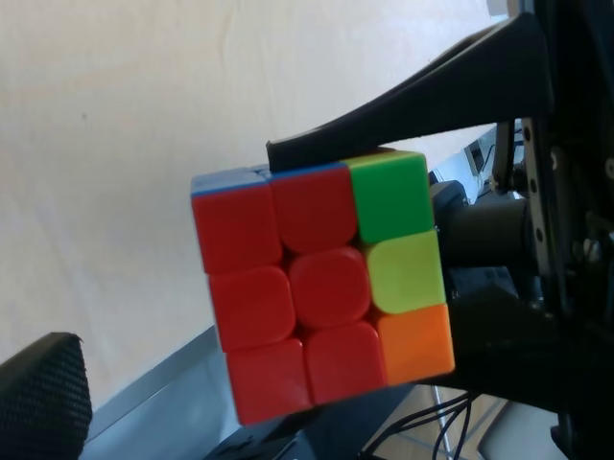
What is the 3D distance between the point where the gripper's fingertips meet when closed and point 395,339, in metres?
0.028

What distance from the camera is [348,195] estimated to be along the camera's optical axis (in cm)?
13.5

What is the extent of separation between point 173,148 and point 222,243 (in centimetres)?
31.2

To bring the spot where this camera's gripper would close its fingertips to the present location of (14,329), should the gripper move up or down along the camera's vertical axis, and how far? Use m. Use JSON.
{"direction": "down", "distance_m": 0.029}

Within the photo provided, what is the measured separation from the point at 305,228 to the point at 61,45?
0.307m

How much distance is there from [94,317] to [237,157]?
16.8cm

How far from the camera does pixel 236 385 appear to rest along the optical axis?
139 mm

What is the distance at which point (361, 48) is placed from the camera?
0.596m

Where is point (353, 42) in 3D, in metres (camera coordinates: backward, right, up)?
(-0.588, 0.044, 0.189)

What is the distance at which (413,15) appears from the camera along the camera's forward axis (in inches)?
26.33

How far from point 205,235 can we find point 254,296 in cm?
1.8

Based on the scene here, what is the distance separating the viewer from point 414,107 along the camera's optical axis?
147 millimetres

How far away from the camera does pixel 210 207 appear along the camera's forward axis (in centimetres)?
13.1

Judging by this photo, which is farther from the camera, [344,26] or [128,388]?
[344,26]

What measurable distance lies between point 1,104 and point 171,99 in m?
0.118

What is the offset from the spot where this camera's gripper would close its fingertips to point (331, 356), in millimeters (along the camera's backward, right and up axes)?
(-20, 2, -2)

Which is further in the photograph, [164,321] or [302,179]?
[164,321]

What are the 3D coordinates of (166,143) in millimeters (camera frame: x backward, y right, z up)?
(-425, -104, 64)

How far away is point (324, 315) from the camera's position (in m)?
0.138

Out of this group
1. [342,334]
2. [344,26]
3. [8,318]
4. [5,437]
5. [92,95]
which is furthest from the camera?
[344,26]

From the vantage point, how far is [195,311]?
1.427 feet

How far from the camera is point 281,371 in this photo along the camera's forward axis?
0.140 m

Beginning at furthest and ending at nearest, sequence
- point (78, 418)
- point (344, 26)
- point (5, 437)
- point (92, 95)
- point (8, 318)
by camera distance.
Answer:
1. point (344, 26)
2. point (92, 95)
3. point (8, 318)
4. point (78, 418)
5. point (5, 437)

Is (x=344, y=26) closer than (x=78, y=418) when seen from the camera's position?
No

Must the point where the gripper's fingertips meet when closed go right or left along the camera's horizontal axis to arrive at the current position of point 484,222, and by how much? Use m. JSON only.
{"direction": "right", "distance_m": 0.152}

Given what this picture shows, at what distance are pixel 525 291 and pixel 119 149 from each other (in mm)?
351

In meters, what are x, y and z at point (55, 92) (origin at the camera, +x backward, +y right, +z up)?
(-0.368, -0.158, 0.086)
